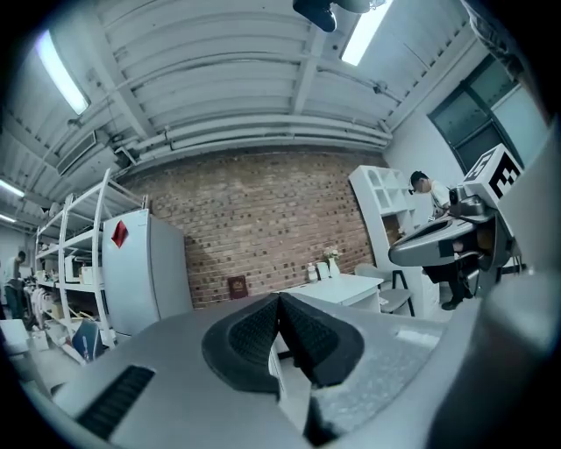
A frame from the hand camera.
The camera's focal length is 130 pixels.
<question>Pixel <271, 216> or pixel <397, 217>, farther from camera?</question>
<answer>Pixel <397, 217>.</answer>
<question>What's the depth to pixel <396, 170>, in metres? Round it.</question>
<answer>Around 1.6m.</answer>
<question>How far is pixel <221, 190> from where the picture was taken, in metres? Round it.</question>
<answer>Around 1.4m.</answer>
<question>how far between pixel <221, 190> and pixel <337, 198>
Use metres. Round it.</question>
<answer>Around 1.4m.</answer>
